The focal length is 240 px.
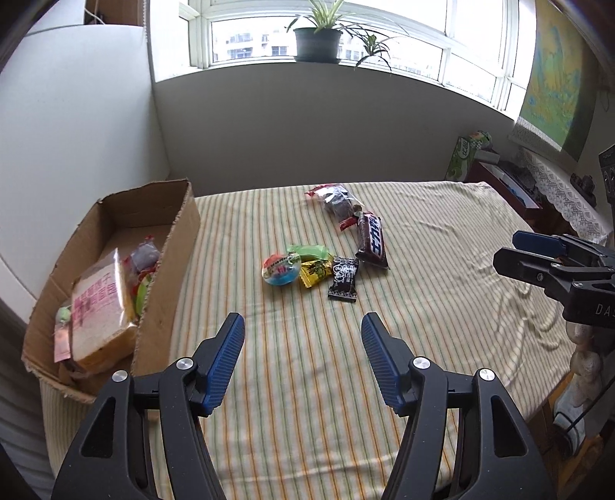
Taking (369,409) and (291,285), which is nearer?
(369,409)

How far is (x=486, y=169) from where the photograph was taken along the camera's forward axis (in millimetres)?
655

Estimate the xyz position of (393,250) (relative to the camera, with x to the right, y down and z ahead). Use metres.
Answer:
(0.110, -0.006, 0.276)

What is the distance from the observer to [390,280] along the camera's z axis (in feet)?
0.802

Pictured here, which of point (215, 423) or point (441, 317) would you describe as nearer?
point (215, 423)

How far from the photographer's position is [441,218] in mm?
324

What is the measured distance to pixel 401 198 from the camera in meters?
0.352

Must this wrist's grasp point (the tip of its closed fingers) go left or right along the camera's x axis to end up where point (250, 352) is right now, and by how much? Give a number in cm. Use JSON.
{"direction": "left", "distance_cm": 4.4}

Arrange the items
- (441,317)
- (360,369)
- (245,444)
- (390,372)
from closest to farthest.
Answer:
(390,372), (245,444), (360,369), (441,317)

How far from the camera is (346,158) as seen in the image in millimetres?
771

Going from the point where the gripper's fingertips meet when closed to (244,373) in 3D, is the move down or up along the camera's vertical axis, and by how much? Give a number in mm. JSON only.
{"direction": "down", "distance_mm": 61}

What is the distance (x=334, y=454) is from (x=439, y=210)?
0.365m

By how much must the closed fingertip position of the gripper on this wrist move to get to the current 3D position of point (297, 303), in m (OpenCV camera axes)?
(-0.005, 0.011, 0.093)

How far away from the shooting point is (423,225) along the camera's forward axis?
0.311 m

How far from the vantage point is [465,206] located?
35.3cm

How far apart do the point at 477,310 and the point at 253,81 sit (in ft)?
2.389

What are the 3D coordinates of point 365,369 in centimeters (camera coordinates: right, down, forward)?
(5.3, 9.6, 17.8)

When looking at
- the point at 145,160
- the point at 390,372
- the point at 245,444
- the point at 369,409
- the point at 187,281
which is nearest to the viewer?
the point at 390,372

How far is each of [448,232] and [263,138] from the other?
23.67 inches

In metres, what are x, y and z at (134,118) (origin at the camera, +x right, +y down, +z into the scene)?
(-0.420, -0.343, 0.404)

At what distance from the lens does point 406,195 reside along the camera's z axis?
35.9 centimetres

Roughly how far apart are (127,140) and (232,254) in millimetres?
445

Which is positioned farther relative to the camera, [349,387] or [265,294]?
[265,294]

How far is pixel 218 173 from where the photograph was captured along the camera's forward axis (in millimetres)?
726

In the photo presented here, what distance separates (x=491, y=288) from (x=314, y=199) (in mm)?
278

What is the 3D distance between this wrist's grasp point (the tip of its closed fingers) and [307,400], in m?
0.084

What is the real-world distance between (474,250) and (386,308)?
0.620 feet
